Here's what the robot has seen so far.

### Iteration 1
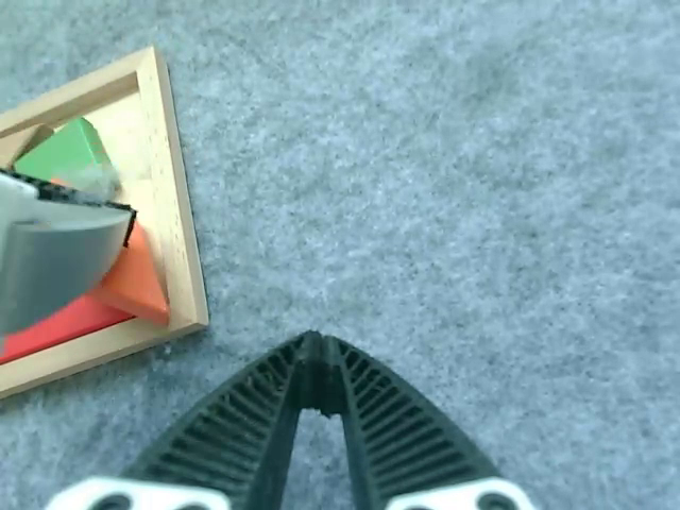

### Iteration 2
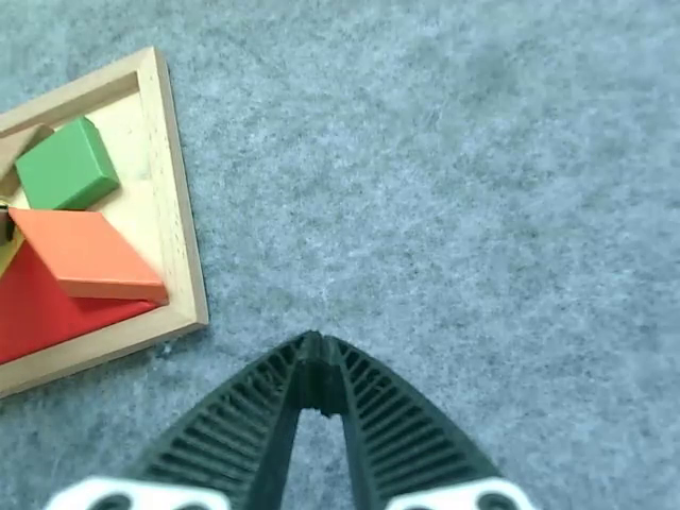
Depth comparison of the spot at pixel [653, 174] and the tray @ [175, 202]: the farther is the tray @ [175, 202].
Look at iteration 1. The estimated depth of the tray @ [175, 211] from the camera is 17.1 cm.
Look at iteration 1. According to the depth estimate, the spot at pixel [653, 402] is 12.7 cm from the camera.
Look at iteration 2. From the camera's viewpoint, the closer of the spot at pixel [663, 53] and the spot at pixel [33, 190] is the spot at pixel [663, 53].
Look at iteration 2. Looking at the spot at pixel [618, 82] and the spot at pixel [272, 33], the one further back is the spot at pixel [272, 33].
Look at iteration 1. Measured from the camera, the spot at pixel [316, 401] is 11.7 cm away.
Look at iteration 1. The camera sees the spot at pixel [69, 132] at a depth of 19.3 cm.
